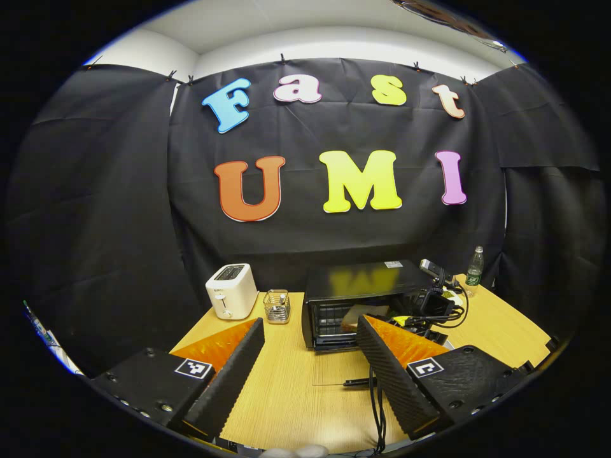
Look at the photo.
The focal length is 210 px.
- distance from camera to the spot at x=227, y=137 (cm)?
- 75.2 cm or so.
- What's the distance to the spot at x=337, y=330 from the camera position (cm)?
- 44.3 cm, roughly.
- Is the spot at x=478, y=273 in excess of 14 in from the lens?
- yes
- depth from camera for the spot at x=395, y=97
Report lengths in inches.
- It's 27.5 in away.
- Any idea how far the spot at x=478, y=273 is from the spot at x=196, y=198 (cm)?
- I'd say 111.4 cm.
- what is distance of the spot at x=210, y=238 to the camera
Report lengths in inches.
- About 31.0 in from the camera.
